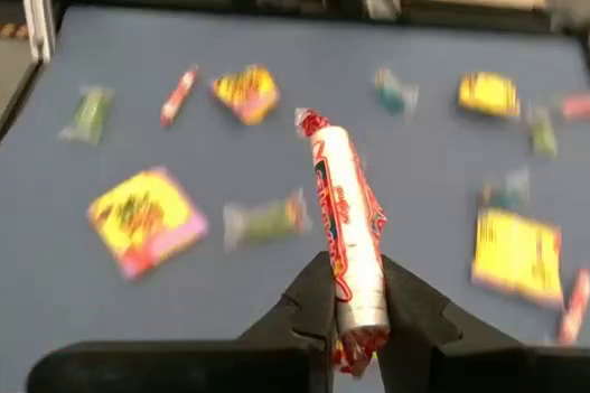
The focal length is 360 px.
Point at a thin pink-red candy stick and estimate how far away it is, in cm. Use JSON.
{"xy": [347, 274], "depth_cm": 8.4}
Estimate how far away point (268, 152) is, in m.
0.381
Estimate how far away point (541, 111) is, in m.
0.459
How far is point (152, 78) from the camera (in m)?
0.416
